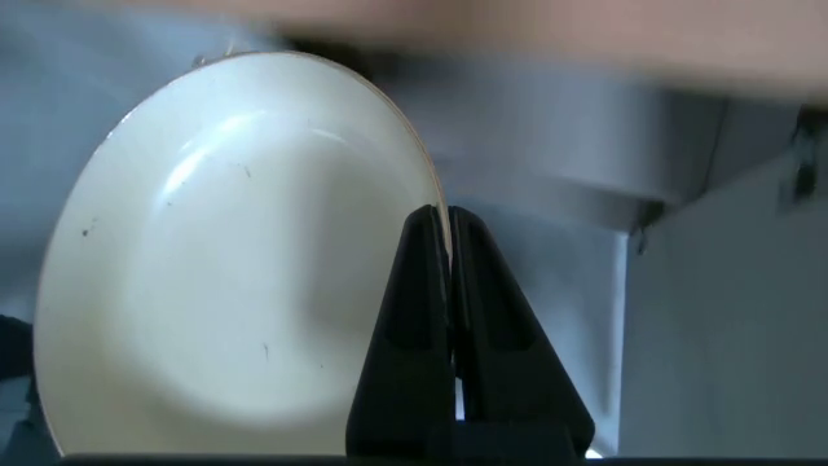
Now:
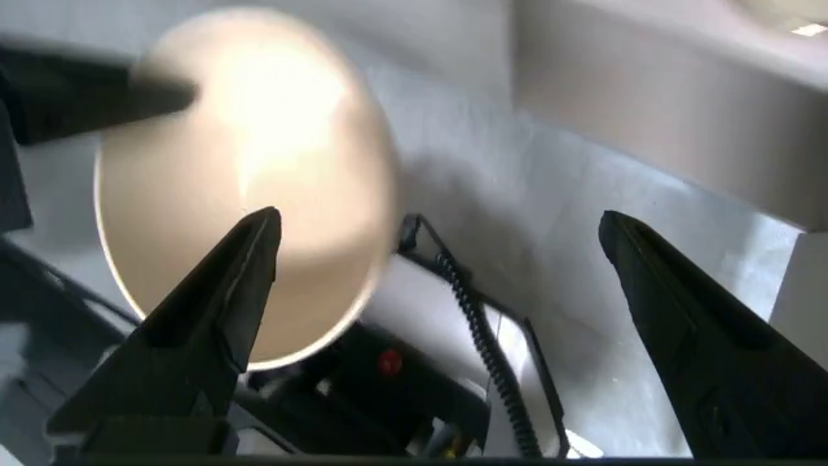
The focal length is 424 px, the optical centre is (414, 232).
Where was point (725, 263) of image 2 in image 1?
[606, 251]
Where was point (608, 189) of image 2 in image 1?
[517, 216]
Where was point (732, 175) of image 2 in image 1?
[579, 193]
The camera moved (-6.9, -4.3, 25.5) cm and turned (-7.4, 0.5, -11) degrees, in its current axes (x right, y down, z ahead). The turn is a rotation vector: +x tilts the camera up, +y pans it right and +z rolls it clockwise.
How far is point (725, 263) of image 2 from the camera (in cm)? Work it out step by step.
In image 1: (606, 251)
Lens distortion: small
Corrected for the turn = (606, 251) rotated by (7.4, -0.5, 11) degrees = (599, 232)
Shift in x = 599 − 725 = -126 px
Pixels from centre = 599 − 414 = 185 px
Depth = (focal length × move right − pixels from centre × move ahead) ÷ shift = (424 × (-6.9) − 185 × 25.5) ÷ (-126) = (-2925.6 − 4717.5) ÷ (-126) = -7643.1 ÷ (-126) = 60.7 cm
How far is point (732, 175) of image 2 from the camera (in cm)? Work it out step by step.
In image 1: (579, 193)
Lens distortion: small
Corrected for the turn = (579, 193) rotated by (7.4, -0.5, 11) degrees = (587, 170)
Shift in x = 587 − 732 = -145 px
Pixels from centre = 587 − 414 = 173 px
Depth = (focal length × move right − pixels from centre × move ahead) ÷ shift = (424 × (-6.9) − 173 × 25.5) ÷ (-145) = (-2925.6 − 4411.5) ÷ (-145) = -7337.1 ÷ (-145) = 50.6 cm
